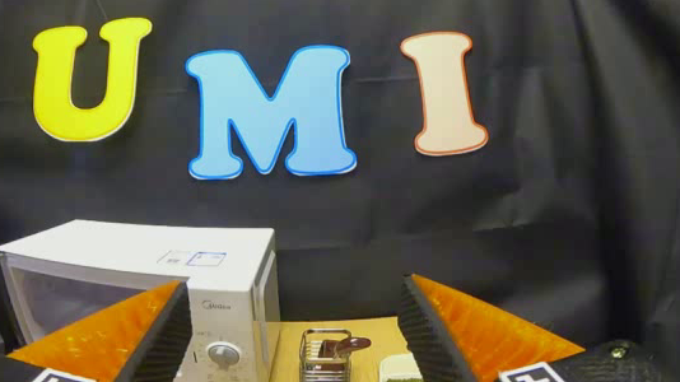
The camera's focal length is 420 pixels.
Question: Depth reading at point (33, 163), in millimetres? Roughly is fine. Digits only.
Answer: 761

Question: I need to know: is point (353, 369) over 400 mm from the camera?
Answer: Yes.

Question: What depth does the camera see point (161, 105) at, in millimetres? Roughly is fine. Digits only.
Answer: 792

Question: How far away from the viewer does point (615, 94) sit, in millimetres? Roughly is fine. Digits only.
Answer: 719

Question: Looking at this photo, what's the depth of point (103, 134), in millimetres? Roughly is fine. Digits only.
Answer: 774

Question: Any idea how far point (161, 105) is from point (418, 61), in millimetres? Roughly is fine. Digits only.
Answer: 576

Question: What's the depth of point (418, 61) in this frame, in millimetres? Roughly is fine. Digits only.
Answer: 846

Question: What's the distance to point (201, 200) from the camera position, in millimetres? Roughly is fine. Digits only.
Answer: 825

